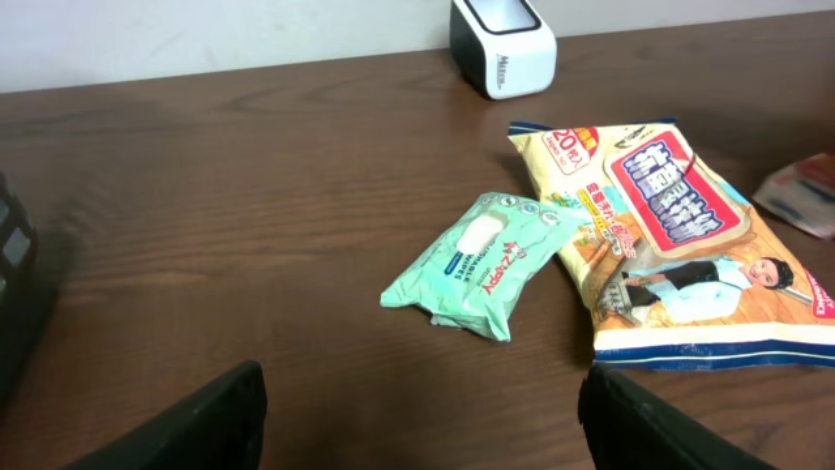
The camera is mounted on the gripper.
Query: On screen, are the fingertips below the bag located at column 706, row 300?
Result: Yes.
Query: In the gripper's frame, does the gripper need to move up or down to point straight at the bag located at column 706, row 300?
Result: In gripper coordinates, the vertical direction toward the bag located at column 706, row 300 is down.
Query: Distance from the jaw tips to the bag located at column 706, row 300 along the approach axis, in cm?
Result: Counting only the direction the gripper points, the bag located at column 706, row 300 is ahead of the jaw tips by 10.2 cm.
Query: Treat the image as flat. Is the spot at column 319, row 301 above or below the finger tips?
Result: The spot at column 319, row 301 appears above the finger tips in the image.
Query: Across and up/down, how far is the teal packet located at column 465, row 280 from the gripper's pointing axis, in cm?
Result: In the gripper frame, pointing the fingers straight at the teal packet located at column 465, row 280 calls for a shift of 2.7 cm to the right and 5.9 cm down.
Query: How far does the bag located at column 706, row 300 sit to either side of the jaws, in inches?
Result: To be in line with the bag located at column 706, row 300, the fingertips should slide 5.6 in to the right.
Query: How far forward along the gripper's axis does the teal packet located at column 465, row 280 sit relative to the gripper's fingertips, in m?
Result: The fingertips would draw level with the teal packet located at column 465, row 280 after a forward move of 0.140 m.
